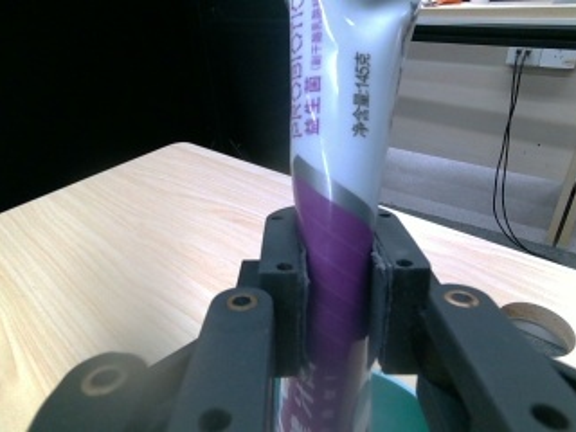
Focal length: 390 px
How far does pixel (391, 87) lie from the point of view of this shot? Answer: Around 0.078m.
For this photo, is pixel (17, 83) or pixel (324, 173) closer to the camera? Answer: Pixel (324, 173).
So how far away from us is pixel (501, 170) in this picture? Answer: Around 1.334m.
